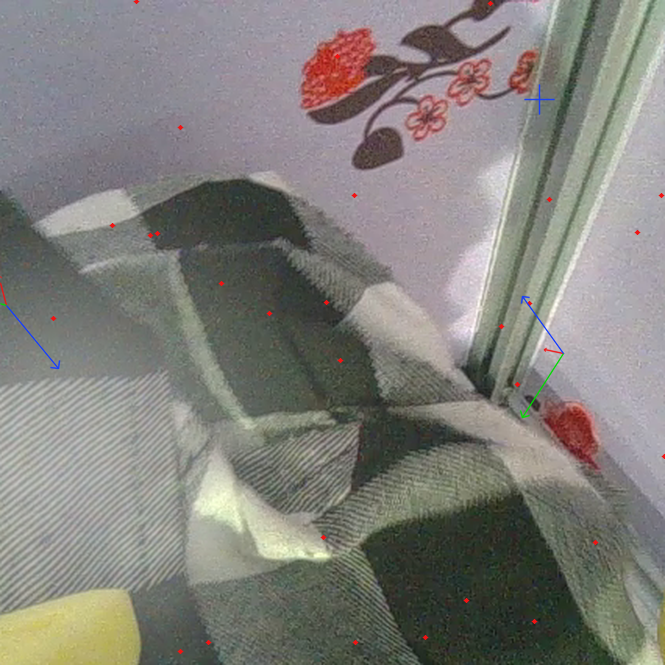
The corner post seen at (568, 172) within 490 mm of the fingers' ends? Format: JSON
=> {"estimate": true}
